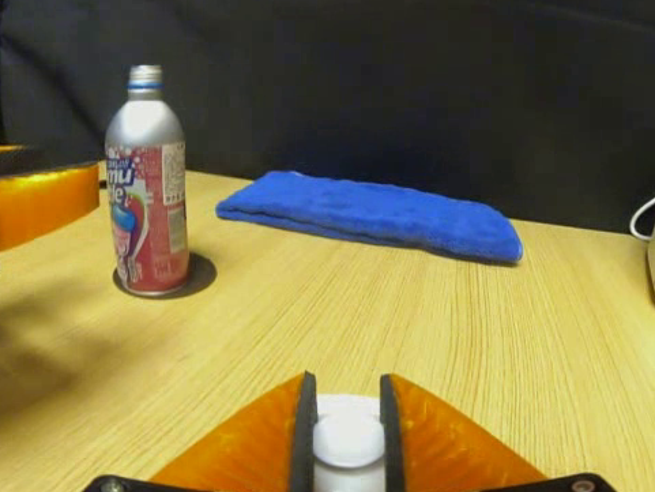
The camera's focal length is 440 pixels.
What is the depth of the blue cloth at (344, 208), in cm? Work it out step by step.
True span: about 34.5 cm
Opposite edges: (237, 192), (517, 235)
Apparent span = sqrt((517 - 237)^2 + (235 - 192)^2) = 283 px
Distance = focal length * true span / apparent span = 440 * 34.5 / 283 = 53.6 cm
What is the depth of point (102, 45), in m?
0.67
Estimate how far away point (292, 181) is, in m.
0.59
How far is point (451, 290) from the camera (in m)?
0.38
